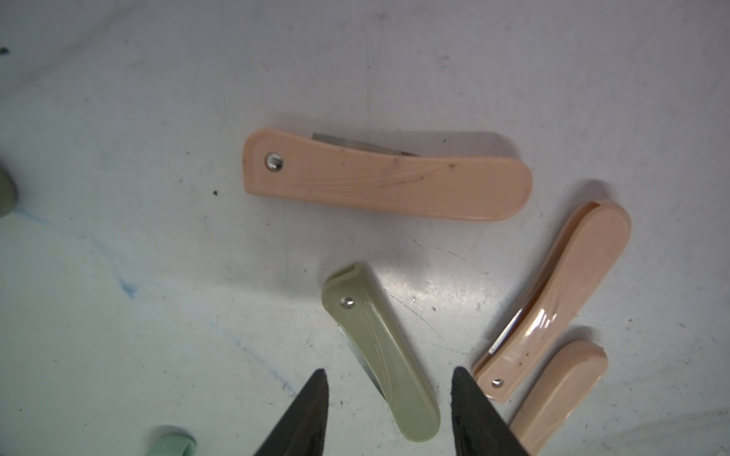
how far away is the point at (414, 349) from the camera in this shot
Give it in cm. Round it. It's 13 cm away.
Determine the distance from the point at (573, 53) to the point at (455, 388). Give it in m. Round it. Approximately 0.11 m.
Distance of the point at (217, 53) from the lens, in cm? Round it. Maybe 8 cm.
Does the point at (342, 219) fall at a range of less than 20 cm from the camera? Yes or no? Yes.
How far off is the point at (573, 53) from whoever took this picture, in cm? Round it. That's 8 cm.
